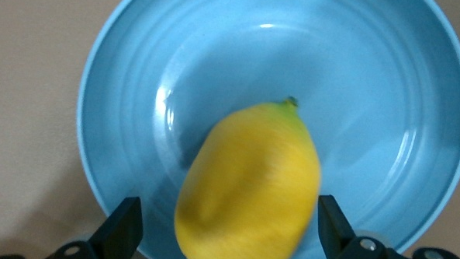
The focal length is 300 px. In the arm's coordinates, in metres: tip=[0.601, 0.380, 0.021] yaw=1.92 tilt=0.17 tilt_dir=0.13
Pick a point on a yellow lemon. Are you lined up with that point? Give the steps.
Yellow lemon: pixel (248, 191)
Where the gripper would land: (230, 200)
Error right in the picture: about 0.012 m
Error up in the picture: about 0.023 m
Picture right, in the arm's axes = (cos(yaw), sin(yaw)) = (cos(1.92), sin(1.92)) = (-0.342, 0.940)
Picture up, in the arm's axes = (-sin(yaw), cos(yaw)) = (-0.940, -0.342)
Move = error right * picture right + error up * picture up = 0.012 * (-0.342, 0.940) + 0.023 * (-0.940, -0.342) = (-0.026, 0.003) m
Target = tip + move = (0.601, 0.380) + (-0.026, 0.003) = (0.575, 0.383) m
Length of the move = sqrt((-0.026)^2 + 0.003^2) = 0.026 m
Lined up (within 0.02 m)? 0.026 >= 0.02, so no
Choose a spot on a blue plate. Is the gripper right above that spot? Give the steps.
Blue plate: pixel (364, 82)
Where the gripper would land: (230, 200)
Error right in the picture: about 0.075 m
Error up in the picture: about 0.060 m
Picture right, in the arm's axes = (cos(yaw), sin(yaw)) = (cos(1.92), sin(1.92)) = (-0.342, 0.940)
Picture up, in the arm's axes = (-sin(yaw), cos(yaw)) = (-0.940, -0.342)
Move = error right * picture right + error up * picture up = 0.075 * (-0.342, 0.940) + 0.060 * (-0.940, -0.342) = (-0.082, 0.050) m
Target = tip + move = (0.601, 0.380) + (-0.082, 0.050) = (0.519, 0.430) m
Length of the move = sqrt((-0.082)^2 + 0.050^2) = 0.096 m
Lined up (within 0.02 m)? 0.096 >= 0.02, so no
